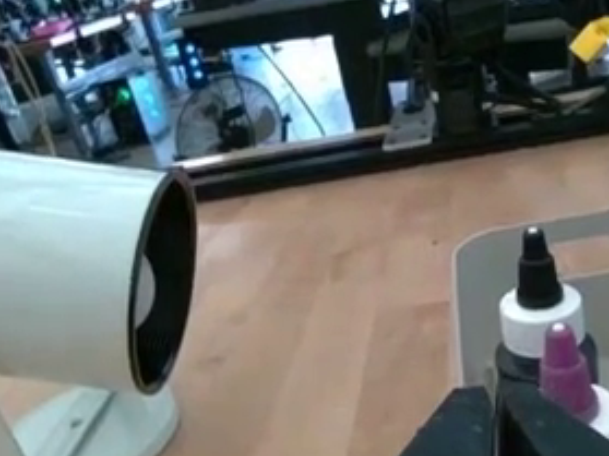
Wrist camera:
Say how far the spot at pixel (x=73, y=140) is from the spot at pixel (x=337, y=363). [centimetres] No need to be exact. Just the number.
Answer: 452
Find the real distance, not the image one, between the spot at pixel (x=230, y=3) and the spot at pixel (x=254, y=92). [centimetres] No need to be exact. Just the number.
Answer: 226
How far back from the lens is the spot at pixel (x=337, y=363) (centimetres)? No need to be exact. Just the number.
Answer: 41
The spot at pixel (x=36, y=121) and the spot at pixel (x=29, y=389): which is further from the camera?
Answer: spot at pixel (x=36, y=121)
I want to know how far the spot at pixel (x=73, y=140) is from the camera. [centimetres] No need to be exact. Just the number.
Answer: 467
